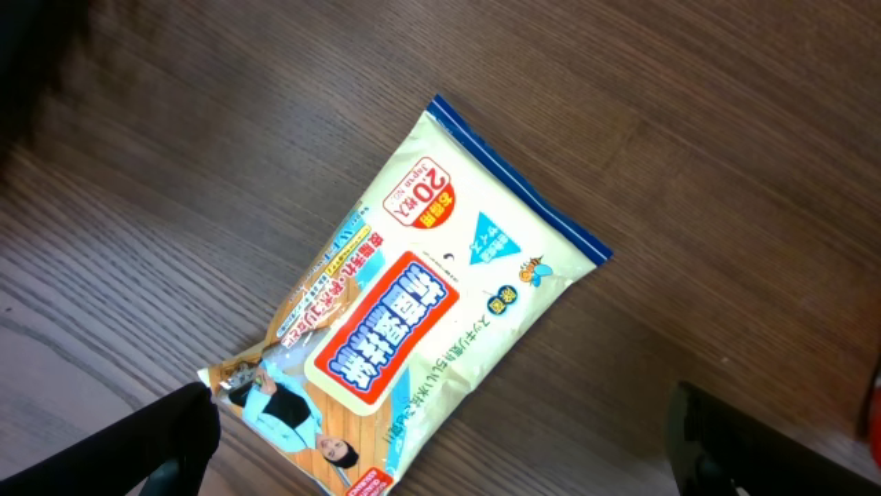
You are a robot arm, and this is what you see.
Q: how far ahead of the gripper tips is the packet near [450, 256] along its axis
(A) 3 cm
(B) 9 cm
(C) 16 cm
(D) 5 cm
A: C
